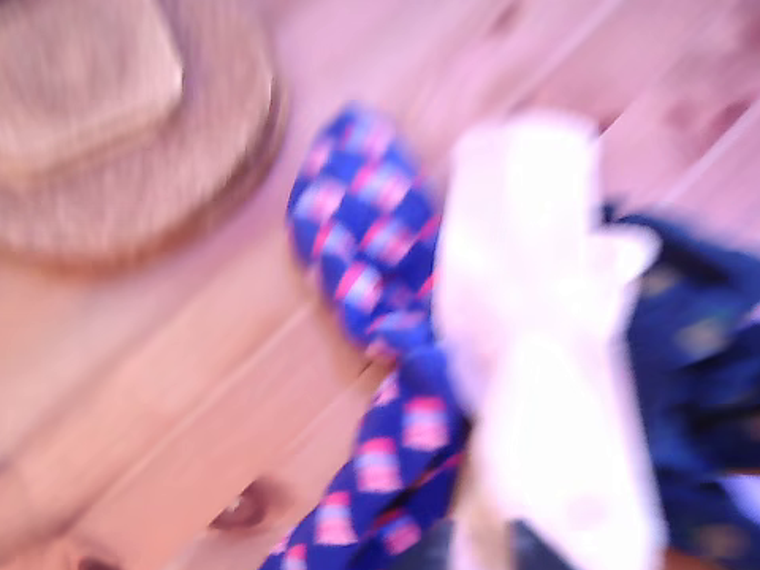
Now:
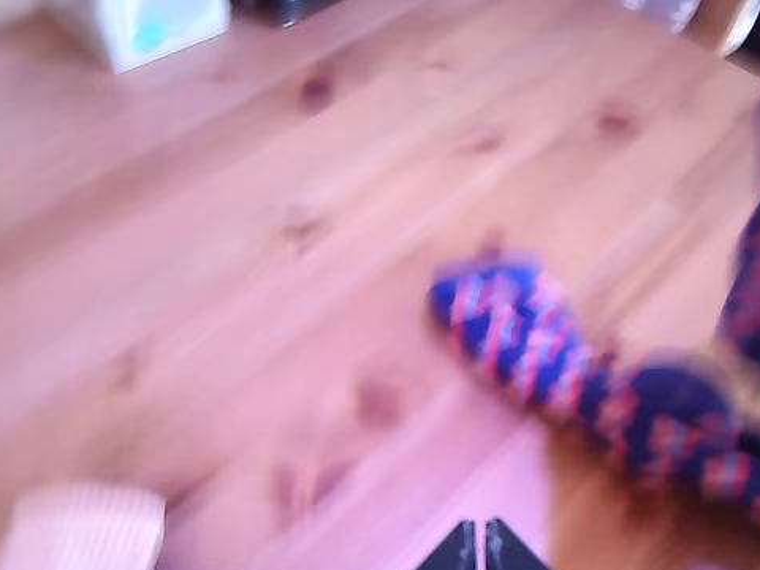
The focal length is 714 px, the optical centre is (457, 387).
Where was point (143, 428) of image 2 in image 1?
[553, 53]
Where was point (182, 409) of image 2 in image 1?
[587, 32]
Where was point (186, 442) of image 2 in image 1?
[597, 64]
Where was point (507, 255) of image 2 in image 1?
out of view
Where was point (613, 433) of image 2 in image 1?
out of view
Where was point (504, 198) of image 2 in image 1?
out of view
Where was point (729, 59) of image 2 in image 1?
out of view
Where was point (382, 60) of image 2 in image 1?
out of view
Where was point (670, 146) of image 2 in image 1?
out of view
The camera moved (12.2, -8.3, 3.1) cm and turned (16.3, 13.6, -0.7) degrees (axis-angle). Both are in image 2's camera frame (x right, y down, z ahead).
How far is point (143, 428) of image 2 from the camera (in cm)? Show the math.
Match in image 1: (553, 53)
Lens distortion: small
With the camera's turn undone = (553, 53) rotated by (-16.3, -13.6, 0.7) degrees = (383, 278)
Parallax in x = 383 − 143 = 240 px
Pixels from centre = 383 − 457 = -74 px
Depth = (focal length × move right − pixels from centre × move ahead) ÷ parallax = (714 × 12.2 − (-74) × 3.1) ÷ 240 = (8710.8 − (-229.4)) ÷ 240 = 8940.2 ÷ 240 = 37.3 cm
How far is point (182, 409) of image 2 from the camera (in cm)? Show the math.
Match in image 1: (587, 32)
Lens distortion: small
With the camera's turn undone = (587, 32) rotated by (-16.3, -13.6, 0.7) degrees = (414, 264)
Parallax in x = 414 − 182 = 232 px
Pixels from centre = 414 − 457 = -43 px
Depth = (focal length × move right − pixels from centre × move ahead) ÷ parallax = (714 × 12.2 − (-43) × 3.1) ÷ 232 = (8710.8 − (-133.3)) ÷ 232 = 8844.1 ÷ 232 = 38.1 cm
